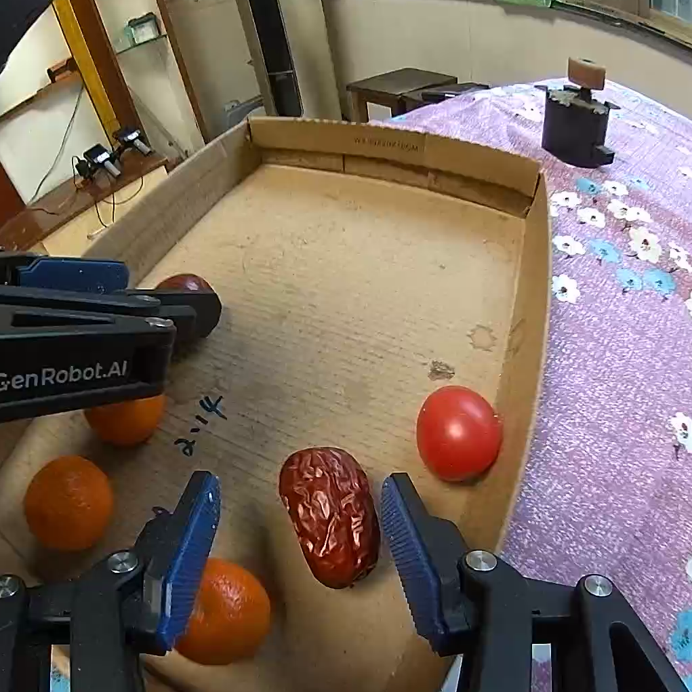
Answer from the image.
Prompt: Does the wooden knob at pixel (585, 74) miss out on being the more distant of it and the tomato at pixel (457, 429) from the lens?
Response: no

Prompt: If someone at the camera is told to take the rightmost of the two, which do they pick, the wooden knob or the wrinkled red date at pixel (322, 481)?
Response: the wooden knob

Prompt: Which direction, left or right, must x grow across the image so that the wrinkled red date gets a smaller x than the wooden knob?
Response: right

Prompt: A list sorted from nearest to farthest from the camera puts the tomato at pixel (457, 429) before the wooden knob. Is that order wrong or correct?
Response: correct

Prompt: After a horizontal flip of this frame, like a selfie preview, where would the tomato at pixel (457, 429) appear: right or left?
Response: left

